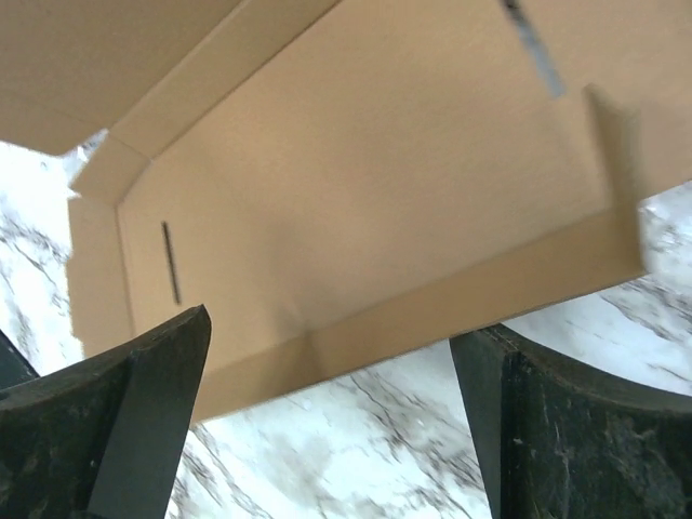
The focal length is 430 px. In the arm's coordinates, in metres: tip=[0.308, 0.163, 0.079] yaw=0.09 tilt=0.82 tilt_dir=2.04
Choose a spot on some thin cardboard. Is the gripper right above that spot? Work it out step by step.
Thin cardboard: at (359, 177)
Spot straight below the gripper: (367, 290)
Offset right in the picture ≈ -0.005 m
Offset up in the picture ≈ 0.050 m
Picture right, in the arm's axes = (cos(yaw), sin(yaw)) = (cos(0.09), sin(0.09)) = (0.996, 0.090)
Picture up, in the arm's axes = (-sin(yaw), cos(yaw)) = (-0.090, 0.996)
Move = offset right × picture right + offset up × picture up = -0.005 × (0.996, 0.090) + 0.050 × (-0.090, 0.996) = (-0.009, 0.049) m
New position = tip + move = (0.308, 0.163) + (-0.009, 0.049) = (0.299, 0.212) m
Length of the move = √((-0.009)² + 0.049²) = 0.050 m
Lined up (within 0.02 m)? 0.050 ≥ 0.02, so no
